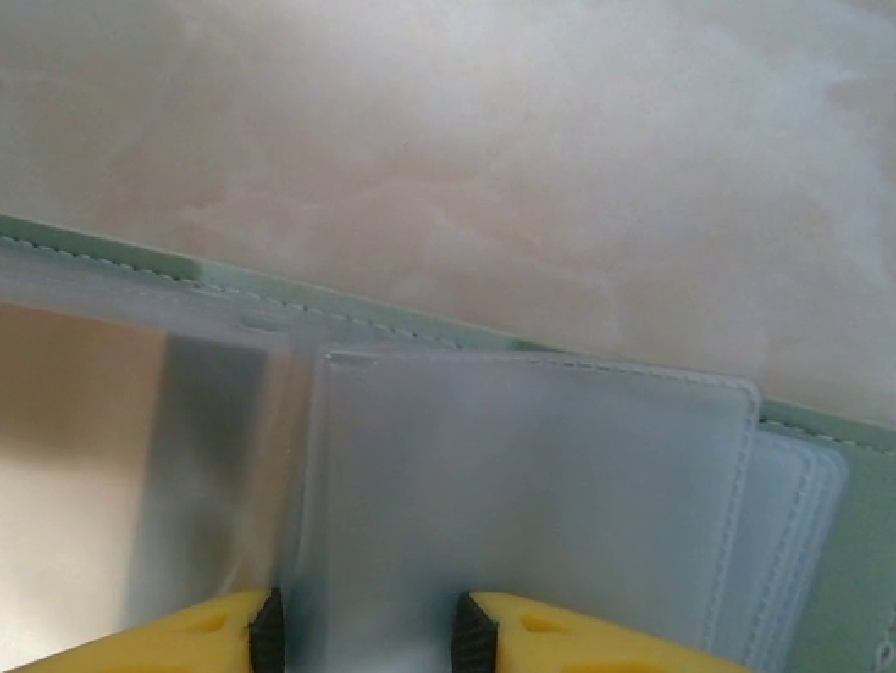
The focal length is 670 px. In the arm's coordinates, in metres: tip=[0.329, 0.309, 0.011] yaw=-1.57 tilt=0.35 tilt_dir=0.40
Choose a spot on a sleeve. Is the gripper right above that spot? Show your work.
Sleeve: pixel (542, 499)
Where the gripper would land: (377, 620)
Gap right in the picture ≈ 0.021 m
Gap up in the picture ≈ 0.020 m
Picture right, in the arm's axes = (cos(yaw), sin(yaw)) = (cos(-1.57), sin(-1.57)) = (0.001, -1.000)
Picture up, in the arm's axes = (-sin(yaw), cos(yaw)) = (1.000, 0.001)
Move = gap right × picture right + gap up × picture up = 0.021 × (0.001, -1.000) + 0.020 × (1.000, 0.001) = (0.020, -0.021) m
New position = tip + move = (0.329, 0.309) + (0.020, -0.021) = (0.349, 0.288) m
Distance to move = √(0.020² + (-0.021)²) = 0.029 m
Lined up (within 0.02 m)? 0.029 ≥ 0.02, so no
